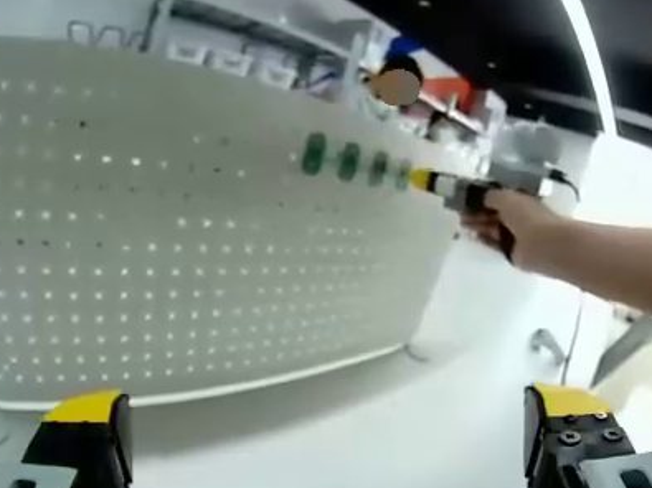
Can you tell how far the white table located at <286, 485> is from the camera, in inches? 12.1 inches, roughly.
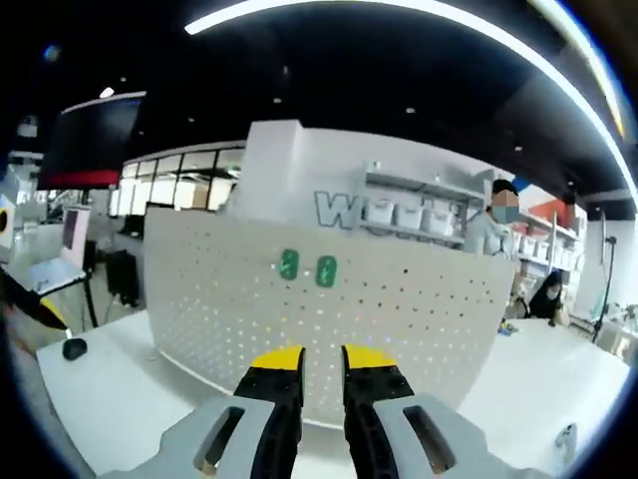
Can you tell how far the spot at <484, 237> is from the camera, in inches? 46.7 inches, roughly.
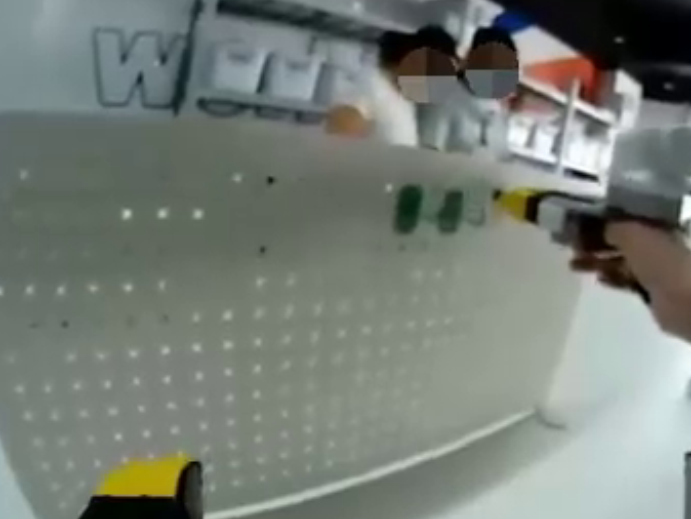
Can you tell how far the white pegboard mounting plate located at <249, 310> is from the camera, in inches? 13.3 inches, roughly.
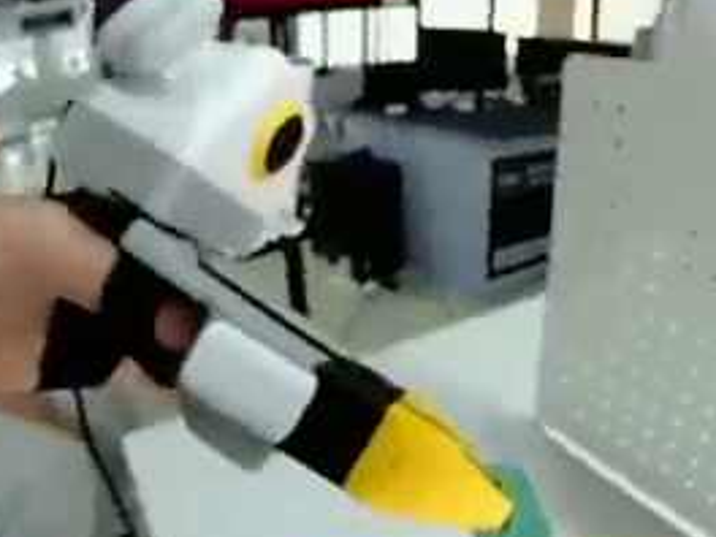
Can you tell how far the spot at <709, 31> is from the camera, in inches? 86.9 inches, roughly.
